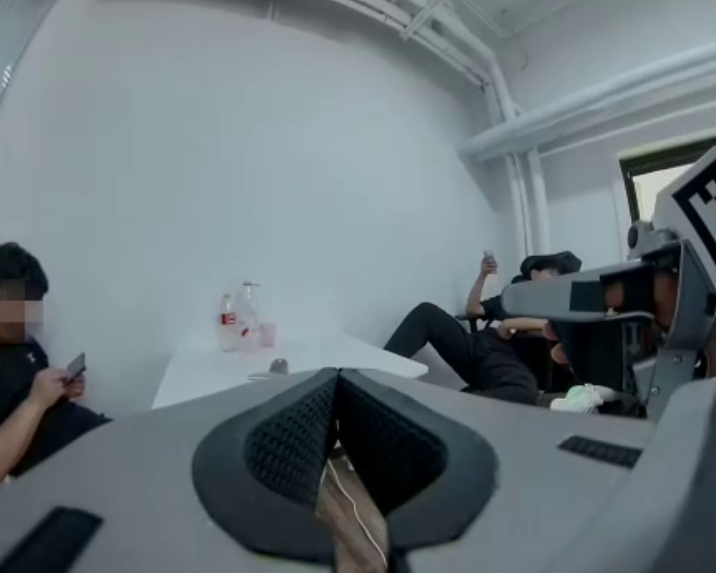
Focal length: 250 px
In the real scene, the clip at pixel (x=281, y=364) and the surface at (x=446, y=183) are separated by 177.4 centimetres, point to point.
The clip at pixel (x=281, y=364) is at a depth of 78.8 centimetres.
Comparing the surface at (x=422, y=243) with the surface at (x=205, y=279), the object at greater depth is the surface at (x=422, y=243).
Seen from the camera, the surface at (x=446, y=183) lies at a depth of 184.1 centimetres.
Between the surface at (x=223, y=135) and the surface at (x=562, y=294), the greater distance from the camera belongs to the surface at (x=223, y=135).
The Euclidean distance from the surface at (x=386, y=145) to the surface at (x=223, y=135) measures 102.6 centimetres.
From the camera's viewpoint, the closer of the surface at (x=386, y=145) and the surface at (x=230, y=339) is the surface at (x=230, y=339).
